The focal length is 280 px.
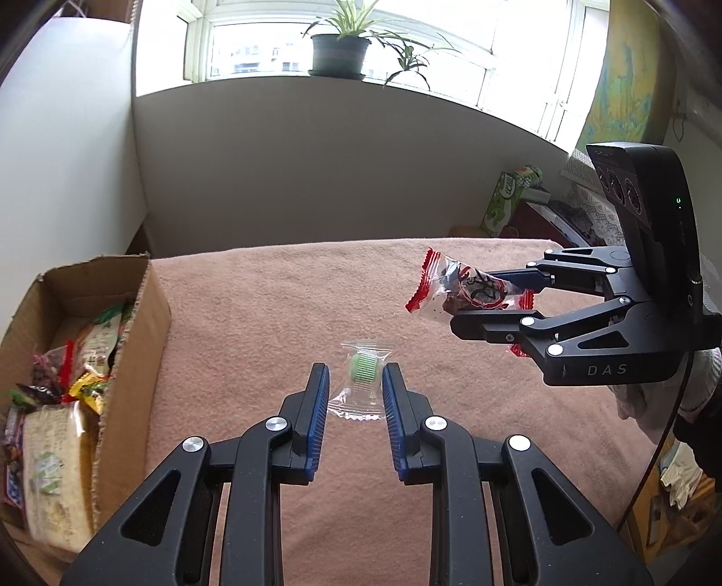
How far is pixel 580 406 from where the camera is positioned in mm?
194

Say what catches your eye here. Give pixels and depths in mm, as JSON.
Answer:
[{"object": "pink cloth", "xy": [253, 324], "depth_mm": 219}, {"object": "green candy", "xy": [362, 368], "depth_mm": 122}]

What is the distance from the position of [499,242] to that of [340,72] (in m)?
0.531

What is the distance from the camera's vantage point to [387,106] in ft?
1.892

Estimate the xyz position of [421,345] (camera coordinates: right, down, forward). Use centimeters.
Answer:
(5.6, 4.0, 23.1)

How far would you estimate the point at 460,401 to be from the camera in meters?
0.196

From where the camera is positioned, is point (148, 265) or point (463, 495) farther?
point (148, 265)

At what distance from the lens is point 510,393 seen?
0.671 ft

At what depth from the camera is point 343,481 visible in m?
0.144

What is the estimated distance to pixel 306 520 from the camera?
0.121 metres

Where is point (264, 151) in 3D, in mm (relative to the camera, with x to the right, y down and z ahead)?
(-221, -357, 574)

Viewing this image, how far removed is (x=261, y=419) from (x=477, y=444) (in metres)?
0.143

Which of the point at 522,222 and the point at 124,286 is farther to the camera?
the point at 522,222

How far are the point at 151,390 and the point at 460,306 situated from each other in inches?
8.50

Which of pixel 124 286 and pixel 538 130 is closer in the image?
pixel 124 286

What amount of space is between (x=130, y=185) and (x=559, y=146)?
1.451 m

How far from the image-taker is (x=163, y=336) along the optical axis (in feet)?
0.608

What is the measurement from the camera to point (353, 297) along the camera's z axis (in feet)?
0.851
